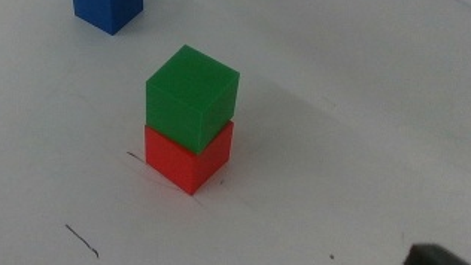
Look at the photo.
**Question:** Determine whether the small matte bright green cube seen at (x=194, y=85) is narrower than 0.1 metres. Write 1 for yes and 0 for no.
**Answer:** 1

**Question:** From where this photo was taken, how far away is the red cube seen at (x=187, y=168)? Answer in metres. Digits only.
**Answer:** 0.527

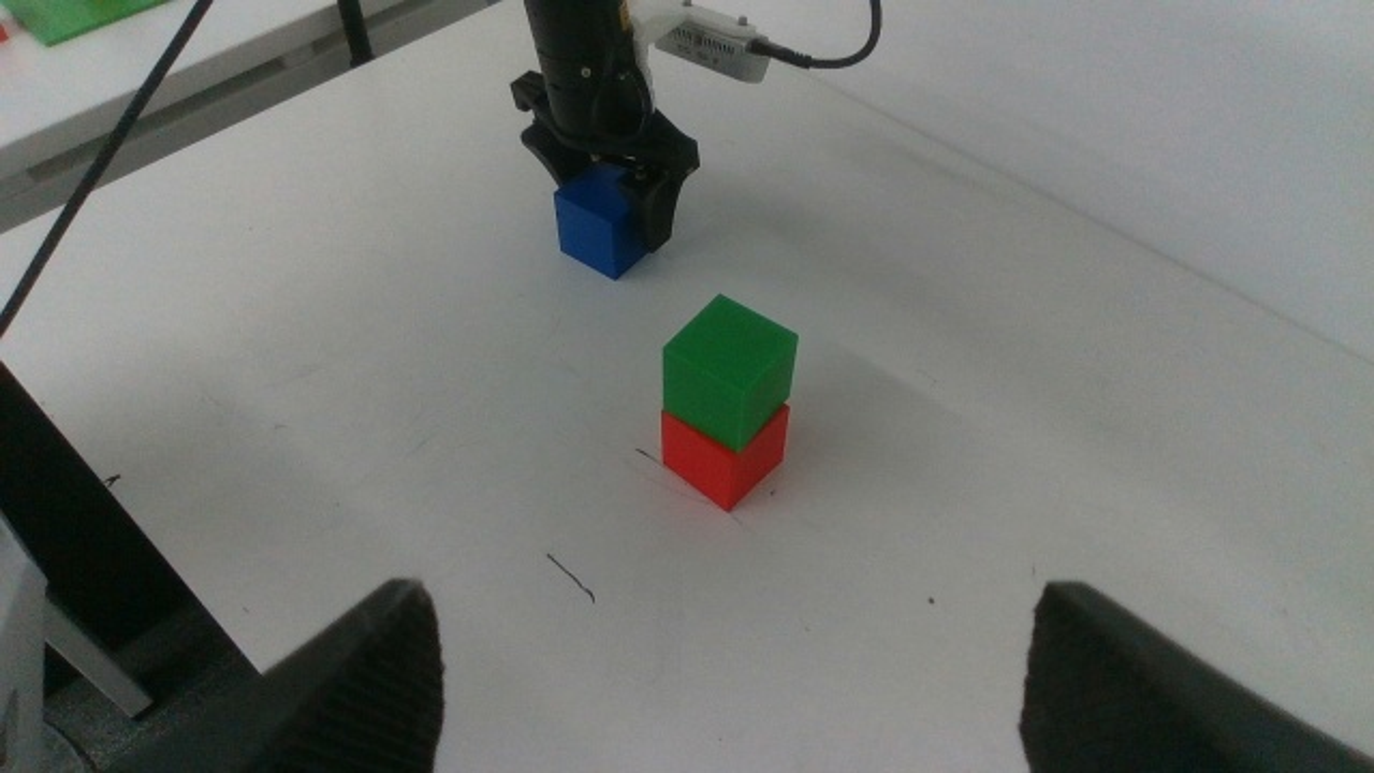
**Question:** From where this photo was taken, how far away is the red cube seen at (x=722, y=471)? Answer in metres. Digits only.
**Answer:** 0.525

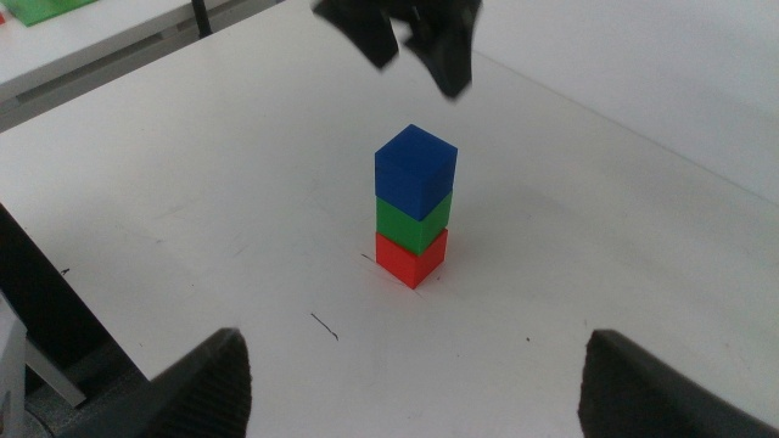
**Question:** From where this photo was taken, how far away is the small matte bright green cube seen at (x=412, y=232)? Answer in metres. Digits only.
**Answer:** 0.491

